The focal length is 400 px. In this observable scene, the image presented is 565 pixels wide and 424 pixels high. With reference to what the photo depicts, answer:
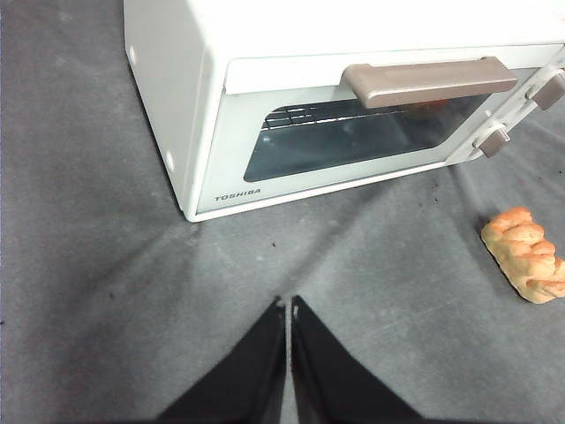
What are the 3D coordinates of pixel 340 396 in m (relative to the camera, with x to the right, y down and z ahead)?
(0.009, 0.032, 0.070)

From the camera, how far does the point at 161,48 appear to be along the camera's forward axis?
0.914ft

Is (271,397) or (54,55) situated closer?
(271,397)

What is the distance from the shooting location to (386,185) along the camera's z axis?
0.47 m

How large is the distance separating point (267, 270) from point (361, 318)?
0.10m

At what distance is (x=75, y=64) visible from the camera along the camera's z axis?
0.42 m

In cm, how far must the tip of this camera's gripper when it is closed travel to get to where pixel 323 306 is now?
24.1

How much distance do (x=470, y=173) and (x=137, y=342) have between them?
43.8 centimetres

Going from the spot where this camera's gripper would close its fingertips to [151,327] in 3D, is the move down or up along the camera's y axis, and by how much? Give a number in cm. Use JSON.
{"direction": "down", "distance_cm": 6.2}

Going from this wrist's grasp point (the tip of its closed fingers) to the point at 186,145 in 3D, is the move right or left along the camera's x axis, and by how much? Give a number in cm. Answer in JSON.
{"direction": "left", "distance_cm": 7.0}

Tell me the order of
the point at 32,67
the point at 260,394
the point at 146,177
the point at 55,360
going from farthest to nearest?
the point at 32,67
the point at 146,177
the point at 55,360
the point at 260,394

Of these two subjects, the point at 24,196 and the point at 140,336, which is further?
the point at 24,196

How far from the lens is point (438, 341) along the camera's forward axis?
382 millimetres

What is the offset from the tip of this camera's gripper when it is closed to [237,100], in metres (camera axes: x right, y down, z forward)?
(-0.030, -0.091, 0.096)

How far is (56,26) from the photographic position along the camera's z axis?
0.44 meters

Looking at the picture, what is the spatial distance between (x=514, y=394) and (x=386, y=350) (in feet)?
0.44

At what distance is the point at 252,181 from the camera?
0.33 m

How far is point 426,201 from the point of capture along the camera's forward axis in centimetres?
47.2

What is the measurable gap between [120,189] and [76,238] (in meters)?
0.06

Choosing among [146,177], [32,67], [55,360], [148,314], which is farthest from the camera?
[32,67]

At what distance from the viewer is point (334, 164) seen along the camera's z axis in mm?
370

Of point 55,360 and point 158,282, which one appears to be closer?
point 55,360

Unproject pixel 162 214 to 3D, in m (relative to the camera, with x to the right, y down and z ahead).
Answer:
(-0.115, 0.002, 0.365)

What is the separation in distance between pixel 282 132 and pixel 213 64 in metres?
0.23

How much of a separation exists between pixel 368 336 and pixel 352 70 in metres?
0.23

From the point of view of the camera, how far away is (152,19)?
0.29m

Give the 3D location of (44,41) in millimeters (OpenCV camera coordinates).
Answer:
(-259, -182, 426)
